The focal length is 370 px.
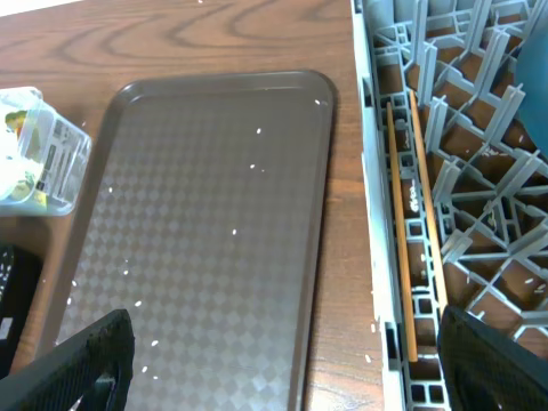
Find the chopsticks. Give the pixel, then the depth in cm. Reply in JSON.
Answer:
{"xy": [430, 217], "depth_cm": 32.0}

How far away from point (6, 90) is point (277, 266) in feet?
1.199

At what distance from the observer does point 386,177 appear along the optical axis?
0.341 m

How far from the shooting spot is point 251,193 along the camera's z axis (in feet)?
1.320

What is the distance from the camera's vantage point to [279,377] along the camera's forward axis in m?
0.336

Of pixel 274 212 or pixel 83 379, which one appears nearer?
pixel 83 379

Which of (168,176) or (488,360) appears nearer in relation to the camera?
(488,360)

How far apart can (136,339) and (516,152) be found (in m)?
0.348

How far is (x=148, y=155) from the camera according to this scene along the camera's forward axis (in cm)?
46.0

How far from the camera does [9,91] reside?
42.1 cm

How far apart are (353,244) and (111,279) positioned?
271 mm

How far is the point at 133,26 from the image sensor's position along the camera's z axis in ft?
1.791

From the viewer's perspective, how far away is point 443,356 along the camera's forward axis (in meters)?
0.073

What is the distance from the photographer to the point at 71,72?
21.83 inches

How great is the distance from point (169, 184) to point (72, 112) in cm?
21.3

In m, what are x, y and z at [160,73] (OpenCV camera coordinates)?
(-0.153, -0.177, 0.501)

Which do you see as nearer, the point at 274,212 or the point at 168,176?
the point at 274,212

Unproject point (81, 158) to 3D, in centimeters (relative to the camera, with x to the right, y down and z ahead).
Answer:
(-24.3, -6.0, 47.4)
